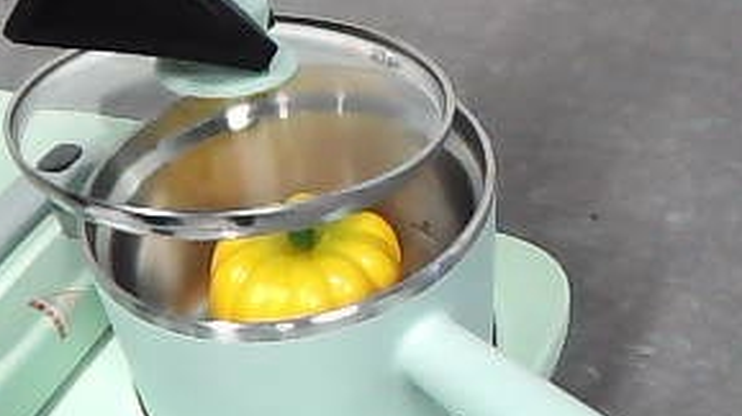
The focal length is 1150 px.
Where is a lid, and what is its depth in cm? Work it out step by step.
Location: (224, 160)
Edge pixels: (23, 167), (453, 96)
Span in pixels = √((453 − 23)² + (167 − 96)²) = 436 px
Physical span ≈ 15.7 cm
Depth = focal length × physical span / span in pixels = 1150 × 15.7 / 436 = 41.4 cm
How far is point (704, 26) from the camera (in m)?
0.690
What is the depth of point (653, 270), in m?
0.562
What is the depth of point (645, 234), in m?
0.580
